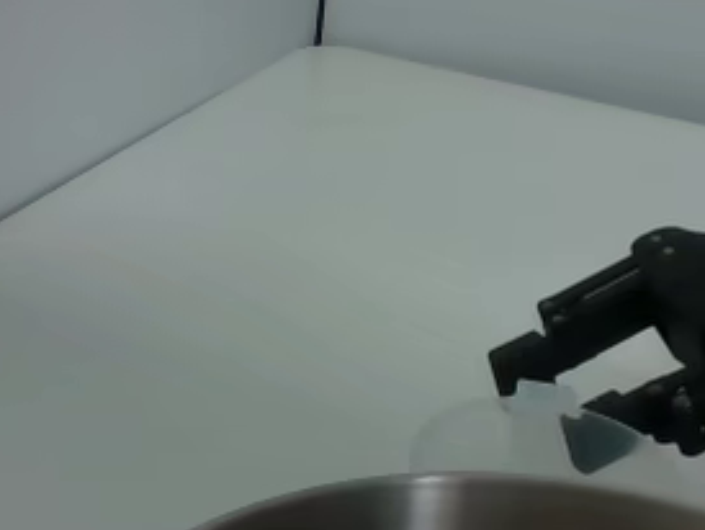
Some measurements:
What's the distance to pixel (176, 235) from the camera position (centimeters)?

Depth: 68.9 cm.

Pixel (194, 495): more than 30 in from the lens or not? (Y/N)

N

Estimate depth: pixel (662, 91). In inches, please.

34.8 in or so.

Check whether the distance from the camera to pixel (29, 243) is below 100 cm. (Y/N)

Y

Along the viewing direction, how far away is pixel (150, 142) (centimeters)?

Around 78.1 cm.

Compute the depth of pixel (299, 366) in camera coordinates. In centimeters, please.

Pixel (299, 366) sits about 59.5 cm away.

